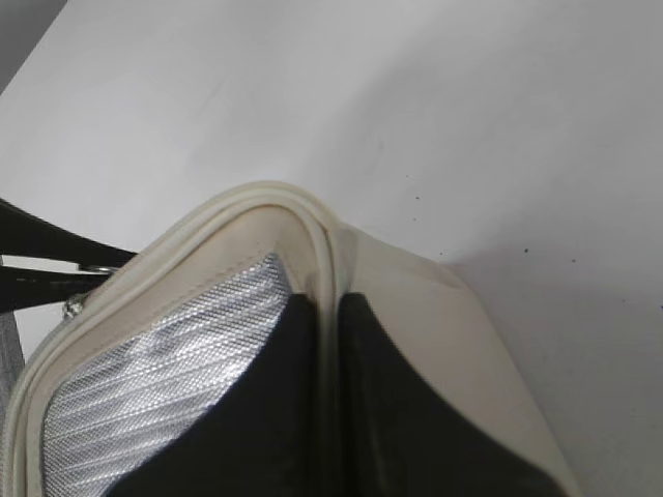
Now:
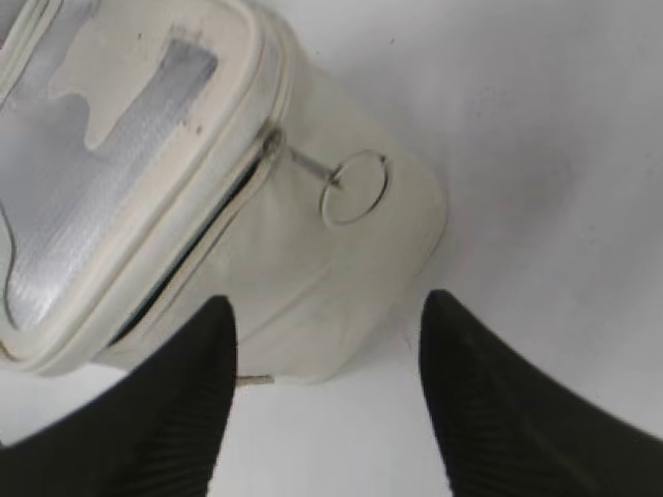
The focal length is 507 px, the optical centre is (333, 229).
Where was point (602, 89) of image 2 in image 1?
out of view
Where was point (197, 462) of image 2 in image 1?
on the gripper
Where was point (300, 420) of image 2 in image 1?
out of view
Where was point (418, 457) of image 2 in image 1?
out of view
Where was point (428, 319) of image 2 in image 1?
on the gripper
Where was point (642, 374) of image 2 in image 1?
out of view
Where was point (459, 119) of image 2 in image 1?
out of view
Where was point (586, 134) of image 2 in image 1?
out of view
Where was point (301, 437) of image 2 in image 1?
out of view
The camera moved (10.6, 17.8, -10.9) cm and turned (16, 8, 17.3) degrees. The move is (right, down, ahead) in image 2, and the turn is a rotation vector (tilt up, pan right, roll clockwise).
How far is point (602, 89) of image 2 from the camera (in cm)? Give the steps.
Match in image 1: out of view, so can't triangulate
Estimated depth ≈ 24.4 cm
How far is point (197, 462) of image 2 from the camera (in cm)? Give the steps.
Match in image 1: it moves with the camera, so can't triangulate
Estimated depth ≈ 9.2 cm
